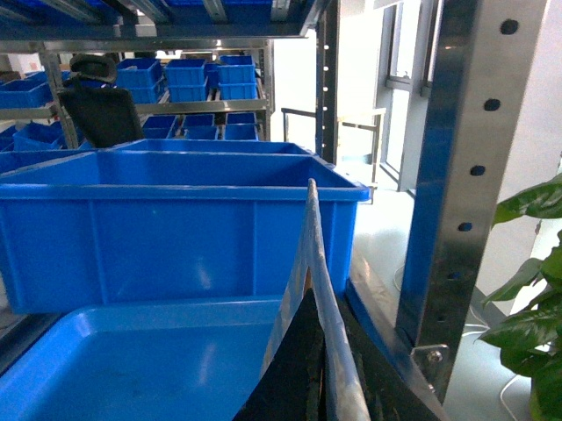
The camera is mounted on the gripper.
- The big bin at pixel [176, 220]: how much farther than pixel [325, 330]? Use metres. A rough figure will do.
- ~0.33m
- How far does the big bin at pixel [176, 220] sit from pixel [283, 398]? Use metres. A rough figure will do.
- ~0.37m
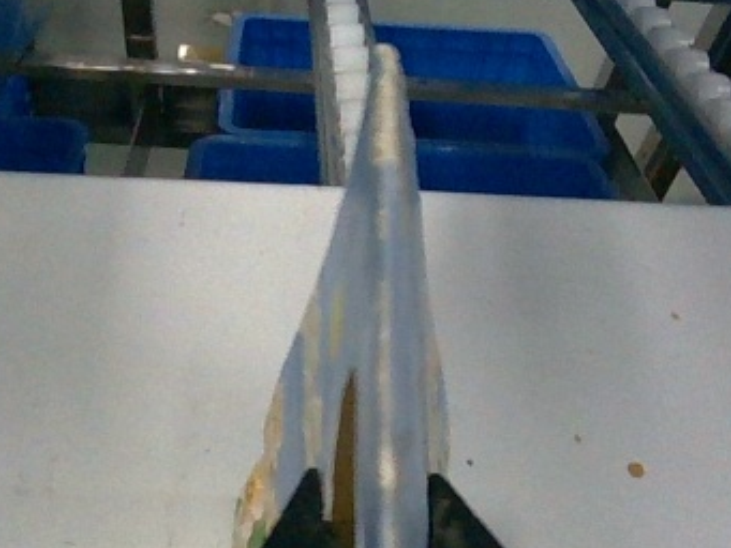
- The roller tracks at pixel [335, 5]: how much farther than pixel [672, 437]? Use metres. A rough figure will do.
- ~0.31m
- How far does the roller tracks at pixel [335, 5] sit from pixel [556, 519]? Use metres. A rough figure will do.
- ~0.42m
